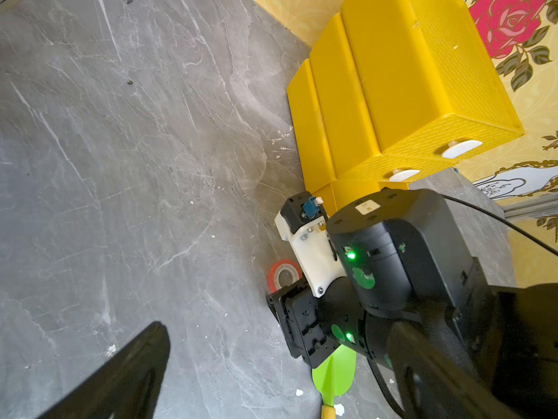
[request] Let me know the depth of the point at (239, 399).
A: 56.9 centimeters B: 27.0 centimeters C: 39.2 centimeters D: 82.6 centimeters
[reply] B
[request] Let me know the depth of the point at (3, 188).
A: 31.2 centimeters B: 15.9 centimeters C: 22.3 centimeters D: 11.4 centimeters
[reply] C
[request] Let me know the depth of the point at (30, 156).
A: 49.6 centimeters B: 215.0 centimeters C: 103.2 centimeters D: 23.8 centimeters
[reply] D
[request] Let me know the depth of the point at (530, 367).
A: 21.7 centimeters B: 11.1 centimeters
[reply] B
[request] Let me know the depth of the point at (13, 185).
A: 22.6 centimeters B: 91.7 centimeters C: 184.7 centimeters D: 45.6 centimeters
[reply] A
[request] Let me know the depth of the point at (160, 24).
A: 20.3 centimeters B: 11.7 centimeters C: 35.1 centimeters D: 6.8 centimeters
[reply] C
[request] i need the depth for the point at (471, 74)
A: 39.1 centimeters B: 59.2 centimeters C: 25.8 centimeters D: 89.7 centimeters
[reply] C
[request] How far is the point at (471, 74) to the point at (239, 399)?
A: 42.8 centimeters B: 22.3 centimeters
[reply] A
